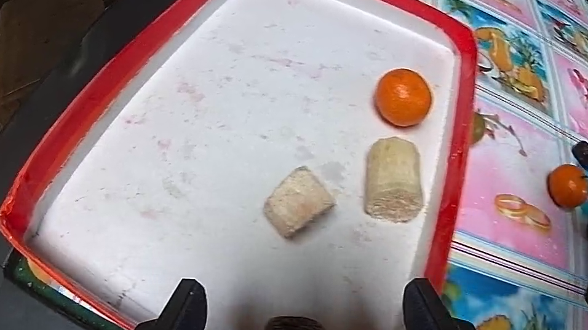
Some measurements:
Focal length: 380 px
**Move the red-rimmed white tray located at x=465, y=128, not the camera: which way, horizontally, gets it centred in the image?
A) left
B) right**
A) left

**I need to know whether the tangerine located at x=401, y=96 is narrow enough for fingers that open to 20 mm. Is it?
A) No
B) Yes**
A) No

**Given the location of the red-rimmed white tray located at x=465, y=128, what camera-frame translation (left/right, up/down, forward/back) would bring the tangerine located at x=401, y=96 to it?
A) right by 42 mm, down by 18 mm, forward by 3 mm
B) left by 42 mm, down by 18 mm, forward by 3 mm**
A) right by 42 mm, down by 18 mm, forward by 3 mm

